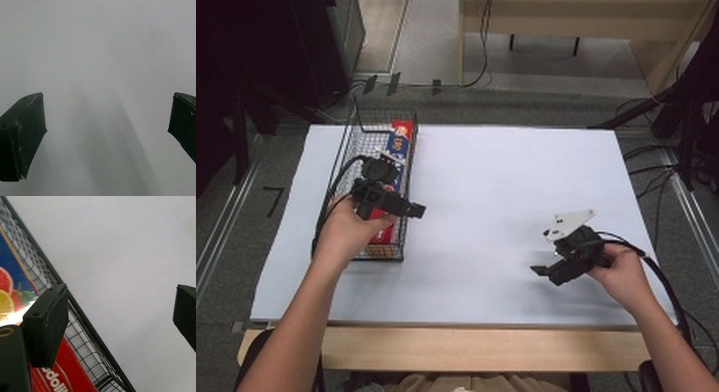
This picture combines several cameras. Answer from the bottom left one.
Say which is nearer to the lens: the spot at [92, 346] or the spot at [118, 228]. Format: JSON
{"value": "spot at [92, 346]"}
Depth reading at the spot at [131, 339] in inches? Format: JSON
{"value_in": 8.3}
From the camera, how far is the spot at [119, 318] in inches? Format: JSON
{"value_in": 8.4}
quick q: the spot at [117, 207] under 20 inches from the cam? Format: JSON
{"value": true}
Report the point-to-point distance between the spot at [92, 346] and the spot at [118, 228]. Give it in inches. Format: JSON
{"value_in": 6.2}
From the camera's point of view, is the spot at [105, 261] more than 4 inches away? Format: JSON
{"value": true}
